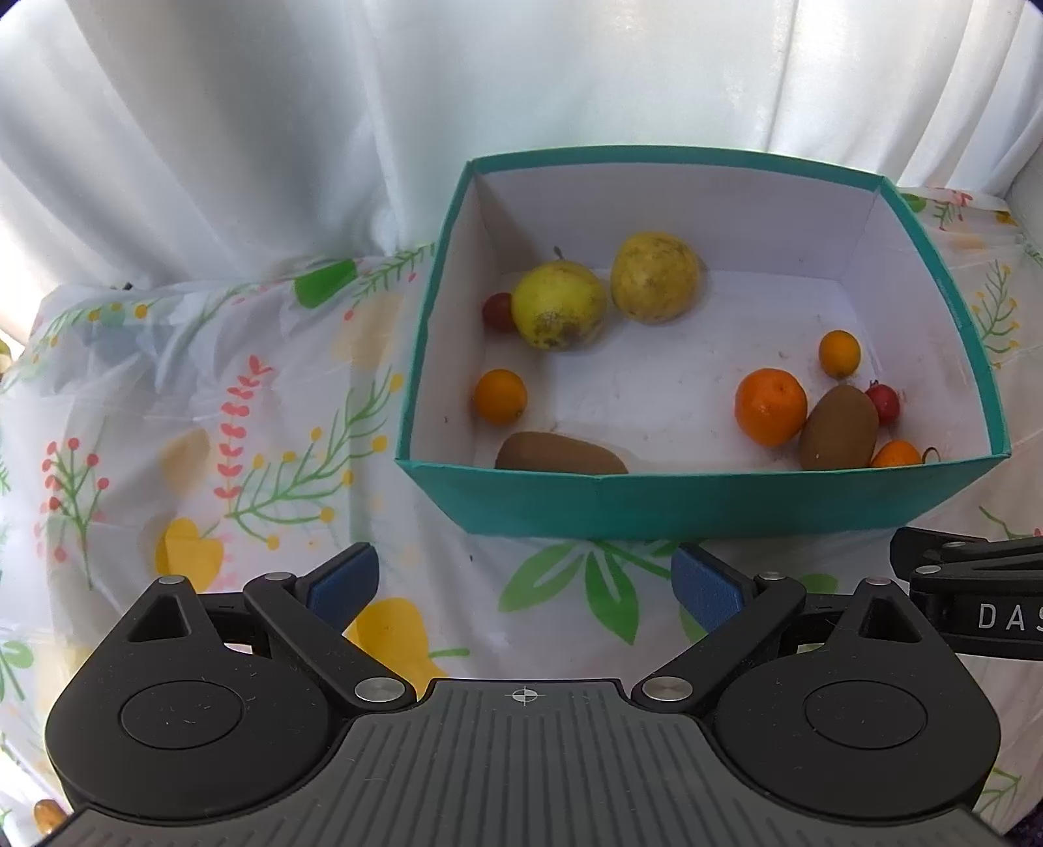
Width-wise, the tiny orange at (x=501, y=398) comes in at 32 millimetres.
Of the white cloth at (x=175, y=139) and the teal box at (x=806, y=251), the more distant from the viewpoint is the teal box.
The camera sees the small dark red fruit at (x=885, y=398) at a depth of 250 millimetres.
